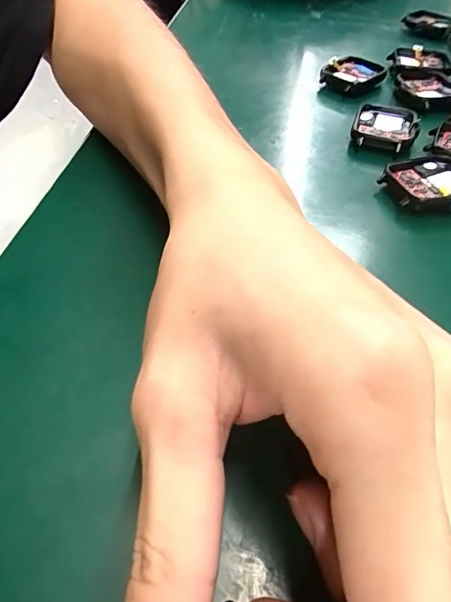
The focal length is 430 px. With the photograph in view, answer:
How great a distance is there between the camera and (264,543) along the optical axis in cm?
12.8

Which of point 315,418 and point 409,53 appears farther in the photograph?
point 409,53

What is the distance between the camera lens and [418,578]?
6.9 centimetres

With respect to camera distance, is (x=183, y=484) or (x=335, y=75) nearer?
(x=183, y=484)

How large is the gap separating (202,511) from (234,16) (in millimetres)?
476

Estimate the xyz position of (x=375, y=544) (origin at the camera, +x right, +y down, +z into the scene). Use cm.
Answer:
(2.5, 4.1, 7.3)

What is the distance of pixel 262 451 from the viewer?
0.422ft

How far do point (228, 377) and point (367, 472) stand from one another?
39 mm

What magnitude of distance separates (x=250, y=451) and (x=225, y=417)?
0.033 metres

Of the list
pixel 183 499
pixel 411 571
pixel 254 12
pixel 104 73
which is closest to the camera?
pixel 411 571

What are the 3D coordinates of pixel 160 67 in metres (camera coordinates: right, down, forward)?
(-0.031, -0.112, 0.207)

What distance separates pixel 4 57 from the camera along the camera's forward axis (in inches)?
9.79

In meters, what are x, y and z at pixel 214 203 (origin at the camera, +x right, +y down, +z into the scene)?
(-0.003, -0.031, 0.138)

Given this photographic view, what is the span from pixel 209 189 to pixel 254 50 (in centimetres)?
29.4

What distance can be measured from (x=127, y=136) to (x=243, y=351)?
0.149 meters

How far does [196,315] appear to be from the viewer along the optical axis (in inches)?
4.26

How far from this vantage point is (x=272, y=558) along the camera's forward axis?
4.97 inches

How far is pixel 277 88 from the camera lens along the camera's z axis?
317 mm

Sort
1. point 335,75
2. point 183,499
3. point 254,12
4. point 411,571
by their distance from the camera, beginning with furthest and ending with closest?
1. point 254,12
2. point 335,75
3. point 183,499
4. point 411,571

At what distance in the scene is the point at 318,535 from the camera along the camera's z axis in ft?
0.368

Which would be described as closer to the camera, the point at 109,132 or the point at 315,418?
the point at 315,418

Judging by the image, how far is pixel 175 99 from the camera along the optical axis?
178 millimetres

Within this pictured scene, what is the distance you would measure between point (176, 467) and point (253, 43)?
1.301 feet
